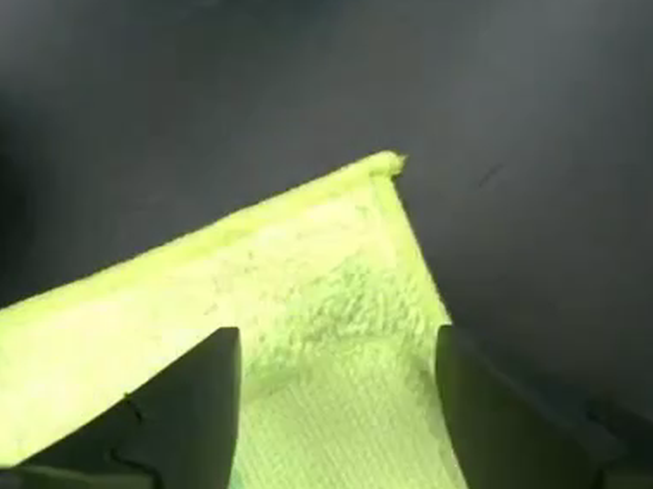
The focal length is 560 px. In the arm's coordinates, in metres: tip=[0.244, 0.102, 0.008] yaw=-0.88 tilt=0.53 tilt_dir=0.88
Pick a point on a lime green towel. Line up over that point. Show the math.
Lime green towel: at (304, 271)
Going straight down, the gripper lands at: (343, 355)
Error right in the picture ≈ -0.009 m
Error up in the picture ≈ 0.019 m
Picture right, in the arm's axes = (cos(yaw), sin(yaw)) = (cos(-0.88), sin(-0.88)) = (0.637, -0.771)
Picture up, in the arm's axes = (-sin(yaw), cos(yaw)) = (0.771, 0.637)
Move = error right × picture right + error up × picture up = -0.009 × (0.637, -0.771) + 0.019 × (0.771, 0.637) = (0.009, 0.019) m
New position = tip + move = (0.244, 0.102) + (0.009, 0.019) = (0.253, 0.121) m
Length of the move = √(0.009² + 0.019²) = 0.021 m
Lined up before moving (within 0.02 m)? 0.021 ≥ 0.02, so no
